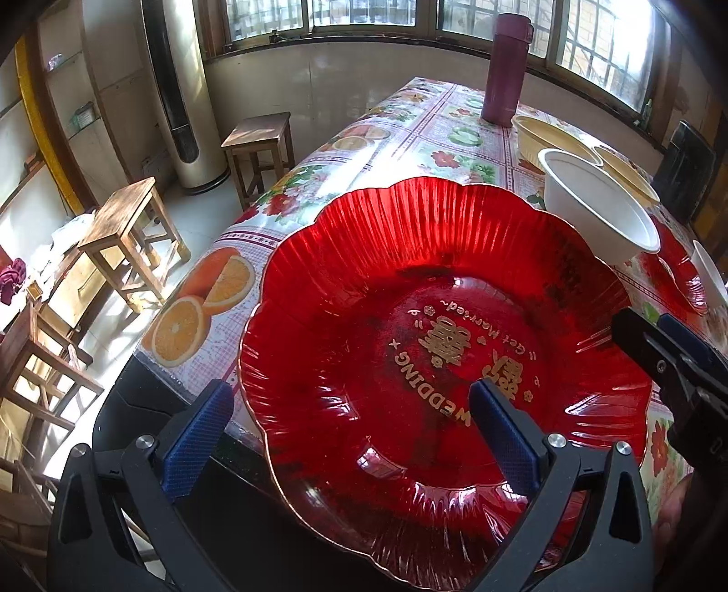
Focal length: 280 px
The point at (505, 146) lies at roughly 0.310m from the camera.
From the viewpoint, the point at (532, 175) is farther than the large red scalloped plate @ (410, 296) by approximately 0.104m.
The real-world distance between the large red scalloped plate @ (410, 296) and the point at (532, 347) is approximately 0.082m.
